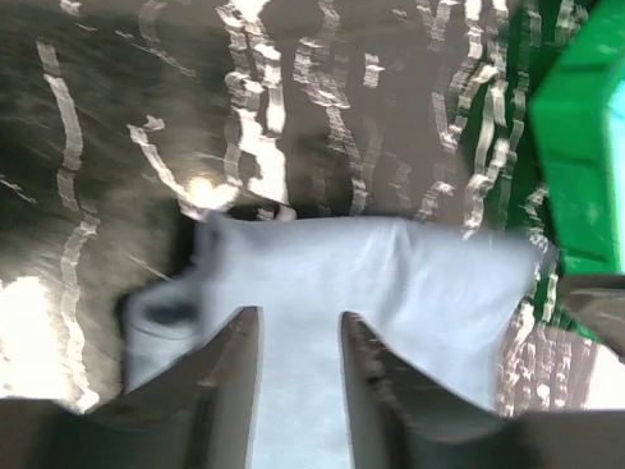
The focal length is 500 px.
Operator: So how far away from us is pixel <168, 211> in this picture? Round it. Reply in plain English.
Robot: Looking through the camera, pixel <168, 211> is about 8 in away.
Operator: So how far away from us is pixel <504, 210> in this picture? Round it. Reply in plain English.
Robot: Looking through the camera, pixel <504, 210> is about 16 in away.
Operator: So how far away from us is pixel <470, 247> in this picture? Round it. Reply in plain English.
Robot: Looking through the camera, pixel <470, 247> is about 12 in away.
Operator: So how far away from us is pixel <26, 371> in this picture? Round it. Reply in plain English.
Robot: Looking through the camera, pixel <26, 371> is about 7 in away.
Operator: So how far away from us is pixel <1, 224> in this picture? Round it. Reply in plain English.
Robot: Looking through the camera, pixel <1, 224> is about 6 in away.
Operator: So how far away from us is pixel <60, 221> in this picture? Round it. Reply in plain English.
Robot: Looking through the camera, pixel <60, 221> is about 7 in away.
